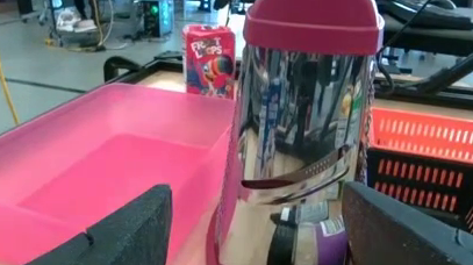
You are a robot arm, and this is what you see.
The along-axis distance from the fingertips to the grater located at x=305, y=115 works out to 4.4 in.
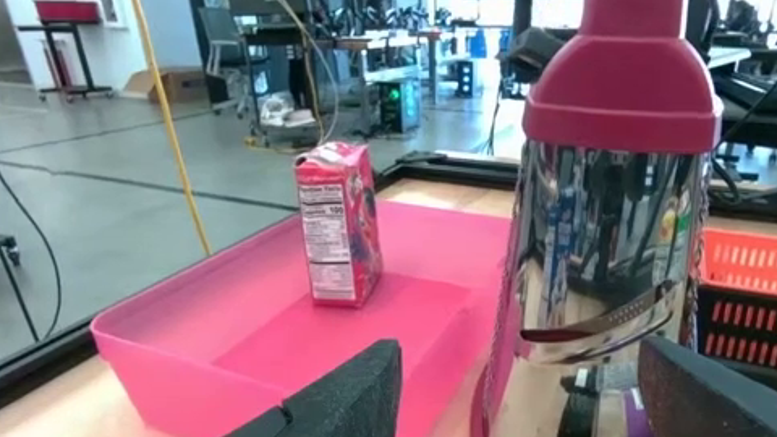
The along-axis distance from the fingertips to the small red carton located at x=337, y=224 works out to 11.0 in.
